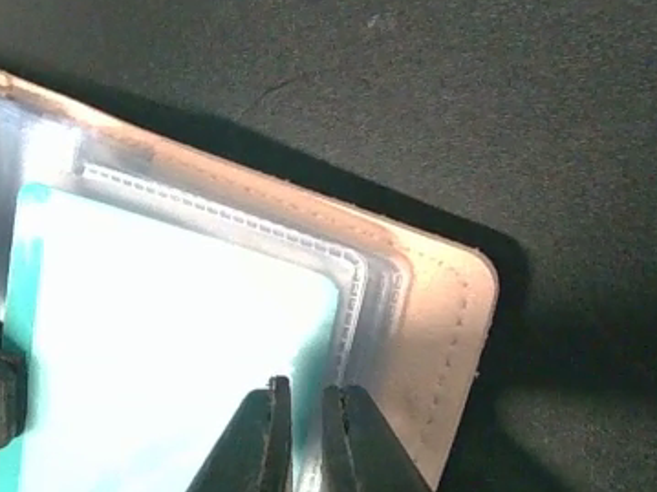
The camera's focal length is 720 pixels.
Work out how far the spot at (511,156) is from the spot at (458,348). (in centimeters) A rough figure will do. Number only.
3

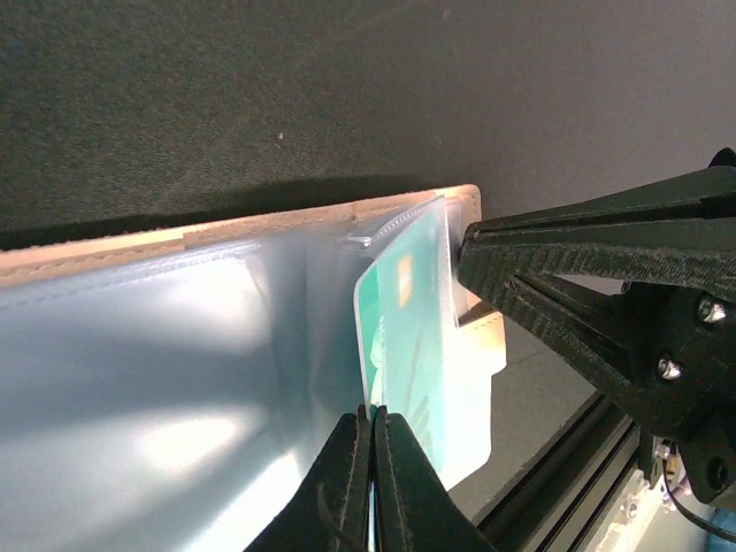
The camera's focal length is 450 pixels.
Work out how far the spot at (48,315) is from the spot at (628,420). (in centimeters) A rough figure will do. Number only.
34

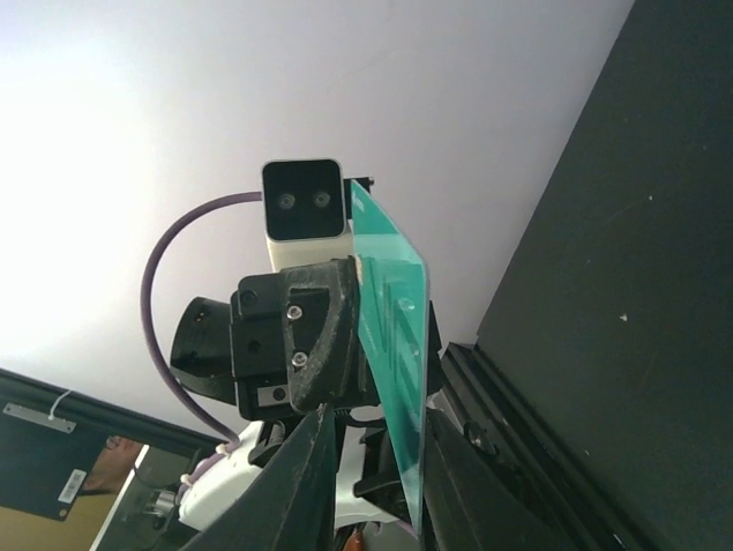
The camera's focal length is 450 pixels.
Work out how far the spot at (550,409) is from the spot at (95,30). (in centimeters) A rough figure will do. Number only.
71

